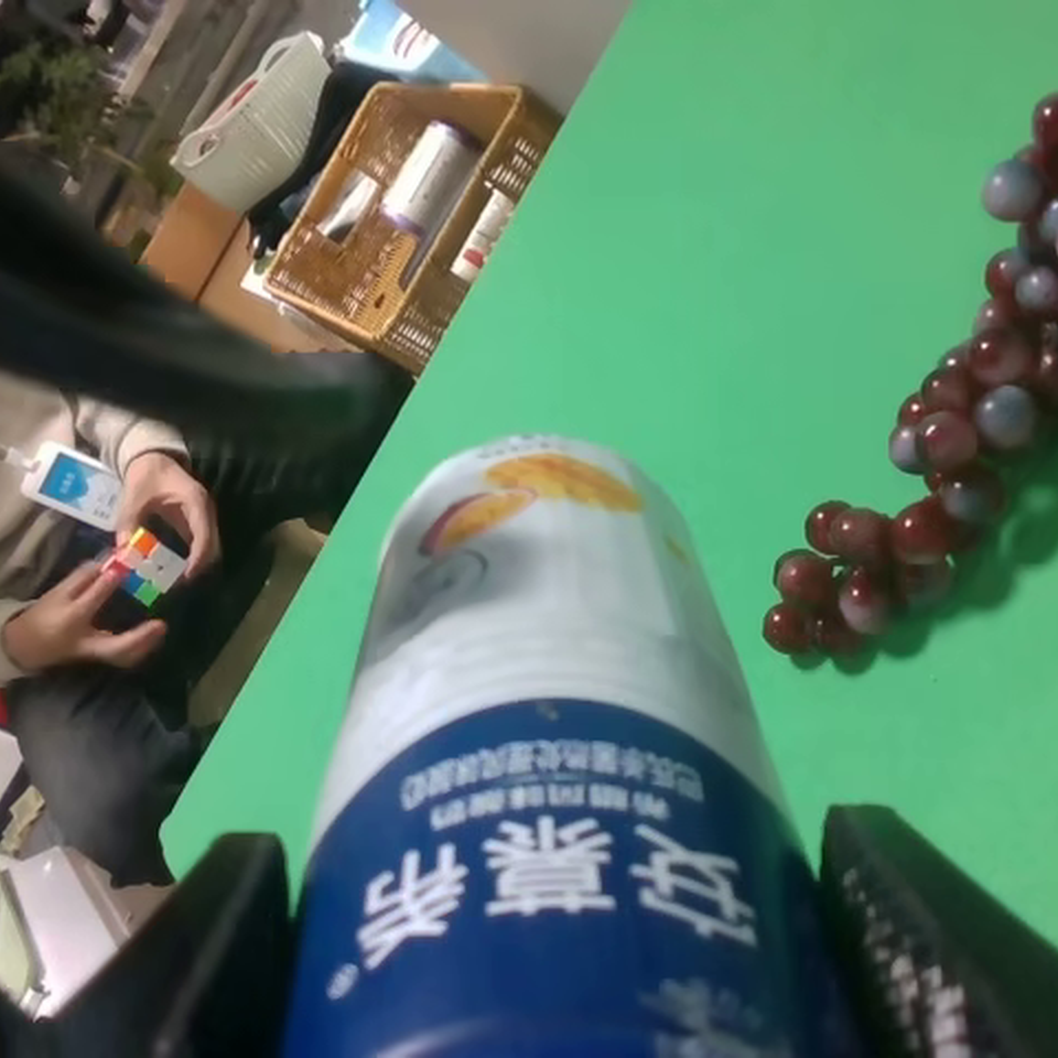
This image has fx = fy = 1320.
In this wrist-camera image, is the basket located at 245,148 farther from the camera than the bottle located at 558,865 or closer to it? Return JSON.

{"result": "farther"}

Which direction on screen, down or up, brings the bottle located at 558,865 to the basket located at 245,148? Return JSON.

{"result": "up"}

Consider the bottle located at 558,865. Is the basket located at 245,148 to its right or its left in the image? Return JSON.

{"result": "left"}

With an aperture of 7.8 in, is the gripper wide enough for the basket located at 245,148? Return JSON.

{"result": true}

